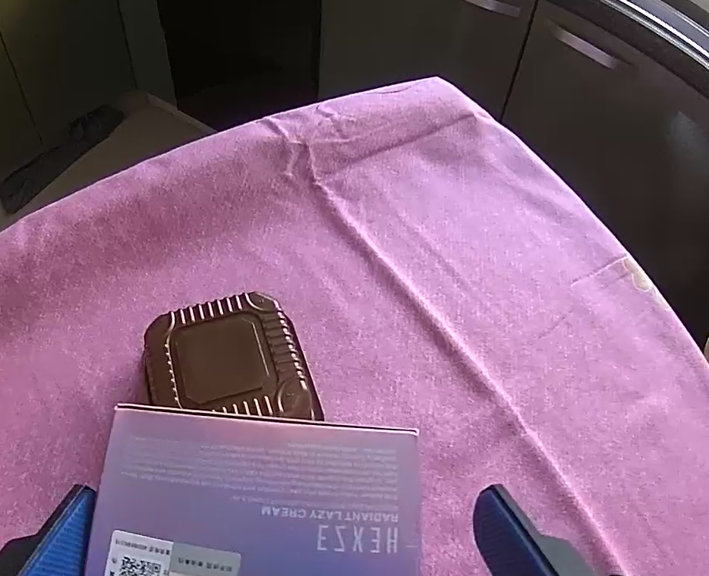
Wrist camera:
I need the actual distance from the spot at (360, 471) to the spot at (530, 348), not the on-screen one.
Somewhere around 150mm.
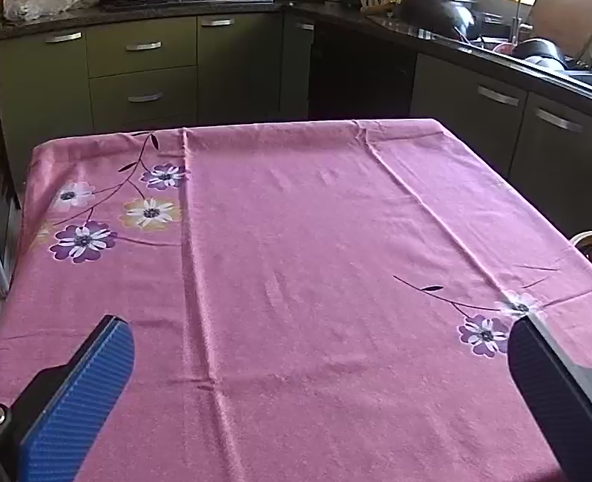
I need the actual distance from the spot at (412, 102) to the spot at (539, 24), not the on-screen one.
Somewhere around 584mm.
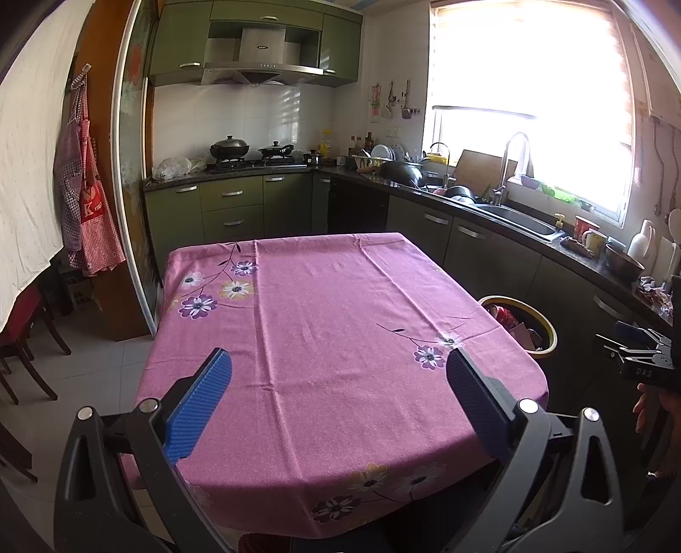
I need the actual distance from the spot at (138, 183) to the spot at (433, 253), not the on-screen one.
Somewhere around 1828mm.
